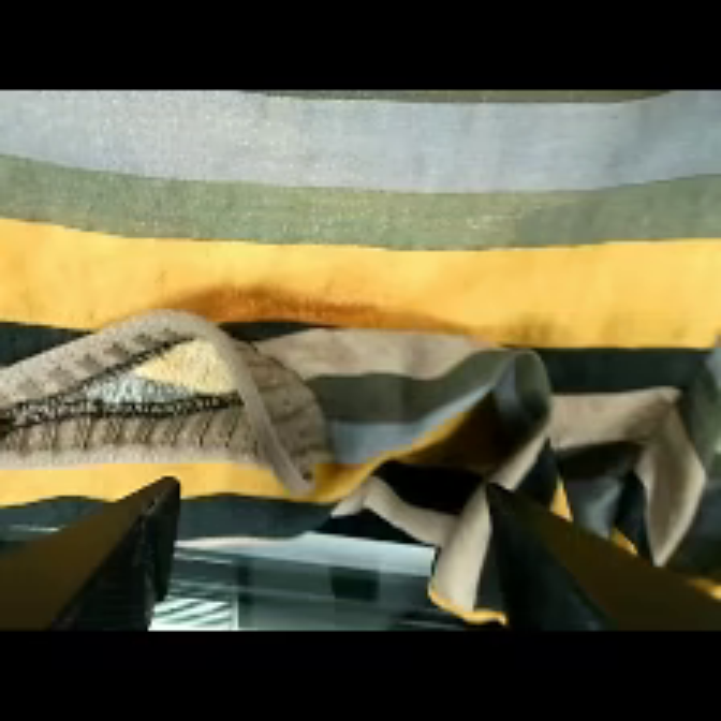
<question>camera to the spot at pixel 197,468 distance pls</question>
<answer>About 23.3 cm.</answer>
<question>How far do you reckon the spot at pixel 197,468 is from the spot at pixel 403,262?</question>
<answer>About 9.0 cm.</answer>
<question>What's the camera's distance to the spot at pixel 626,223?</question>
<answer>About 20.4 cm.</answer>
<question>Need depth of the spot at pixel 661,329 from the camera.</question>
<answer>About 20.7 cm.</answer>
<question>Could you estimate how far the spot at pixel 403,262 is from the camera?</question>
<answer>About 21.4 cm.</answer>
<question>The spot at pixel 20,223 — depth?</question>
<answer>About 20.4 cm.</answer>
